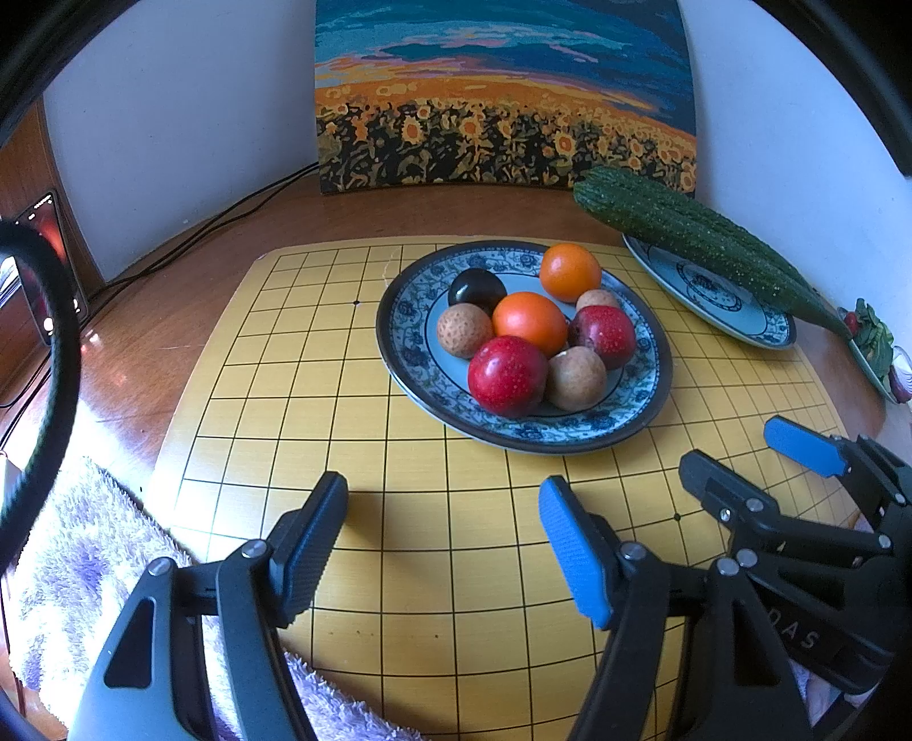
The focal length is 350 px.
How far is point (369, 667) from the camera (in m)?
0.083
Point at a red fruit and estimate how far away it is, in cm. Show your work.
Position in the image: (508, 374)
Opposite edges: (499, 414), (515, 336)
Size in the image = √((515 - 499)² + (414 - 336)²) = 80 px
Physical size ≈ 2.9 cm
Depth = focal length × physical size / size in the image = 350 × 2.9 / 80 = 12.7 cm
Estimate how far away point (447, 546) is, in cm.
11.1
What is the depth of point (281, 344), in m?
0.172
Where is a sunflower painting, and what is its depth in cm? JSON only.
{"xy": [432, 91], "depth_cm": 26.7}
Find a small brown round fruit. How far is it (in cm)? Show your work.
Position in the image: (577, 379)
Opposite edges: (576, 346), (576, 411)
Size in the image = 411 - 346 = 65 px
Physical size ≈ 2.5 cm
Depth = focal length × physical size / size in the image = 350 × 2.5 / 65 = 13.5 cm
